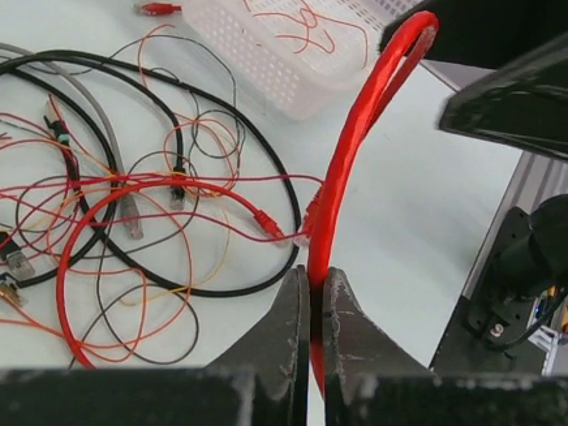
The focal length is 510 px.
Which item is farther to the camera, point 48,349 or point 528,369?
point 528,369

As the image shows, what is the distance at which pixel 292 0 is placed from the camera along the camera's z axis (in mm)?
691

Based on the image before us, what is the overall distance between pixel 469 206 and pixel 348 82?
24.2 cm

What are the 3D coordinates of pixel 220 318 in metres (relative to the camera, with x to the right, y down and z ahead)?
(-0.055, 0.093, 0.454)

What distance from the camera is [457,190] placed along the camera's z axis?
24.63 inches

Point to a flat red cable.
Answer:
(352,153)

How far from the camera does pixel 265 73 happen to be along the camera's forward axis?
21.40 inches

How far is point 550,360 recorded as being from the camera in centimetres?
54.2

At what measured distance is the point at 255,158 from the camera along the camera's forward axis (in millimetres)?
550

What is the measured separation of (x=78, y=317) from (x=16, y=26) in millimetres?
314

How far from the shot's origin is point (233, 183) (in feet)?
1.712

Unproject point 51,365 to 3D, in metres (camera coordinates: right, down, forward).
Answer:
(-0.176, 0.116, 0.396)

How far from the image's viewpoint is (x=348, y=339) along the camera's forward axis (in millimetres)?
92

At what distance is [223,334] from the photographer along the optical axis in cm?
44.8

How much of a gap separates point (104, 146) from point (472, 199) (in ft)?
1.407

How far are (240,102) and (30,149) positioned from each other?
218 mm

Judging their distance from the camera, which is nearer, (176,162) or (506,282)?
(176,162)

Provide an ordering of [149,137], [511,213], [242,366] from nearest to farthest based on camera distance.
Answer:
[242,366]
[149,137]
[511,213]
